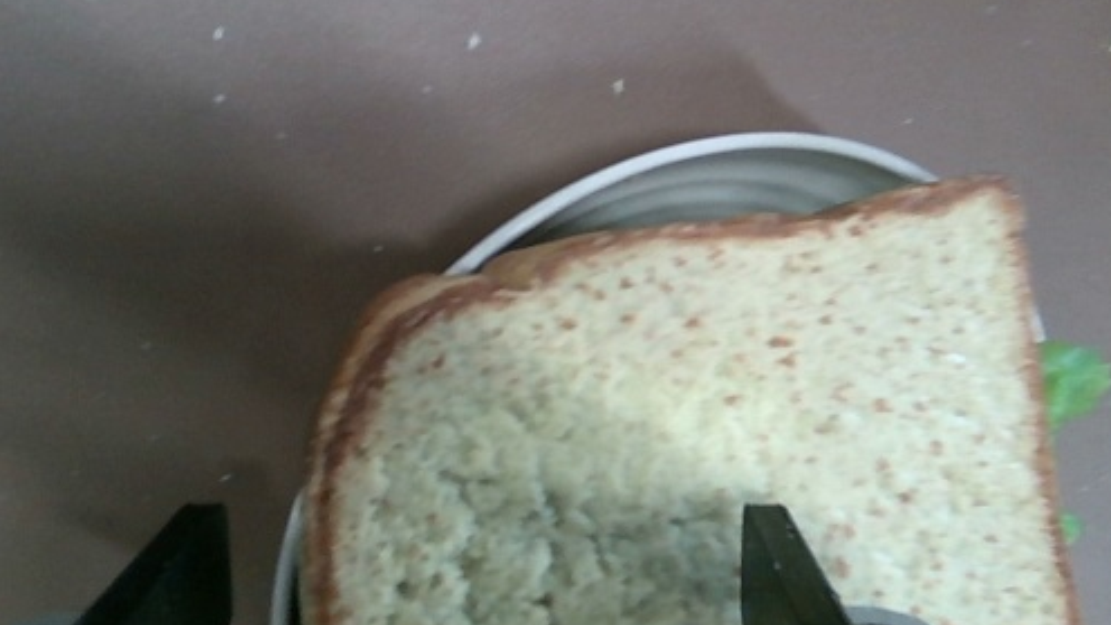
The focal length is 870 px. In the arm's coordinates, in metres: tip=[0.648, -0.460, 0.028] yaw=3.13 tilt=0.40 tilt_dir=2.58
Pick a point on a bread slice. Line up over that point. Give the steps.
Bread slice: at (552, 428)
Where the gripper would land: (488, 521)
Offset right in the picture ≈ 0.011 m
Offset up in the picture ≈ 0.022 m
Picture right, in the arm's axes = (cos(yaw), sin(yaw)) = (cos(3.13), sin(3.13)) = (-1.000, 0.012)
Picture up, in the arm's axes = (-sin(yaw), cos(yaw)) = (-0.012, -1.000)
Move = offset right · picture right + offset up · picture up = 0.011 · (-1.000, 0.012) + 0.022 · (-0.012, -1.000) = (-0.011, -0.022) m
Target = tip + move = (0.648, -0.460) + (-0.011, -0.022) = (0.637, -0.482) m
Distance to move = √((-0.011)² + (-0.022)²) = 0.025 m
Lined up before the move (within 0.02 m)? 0.025 ≥ 0.02, so no
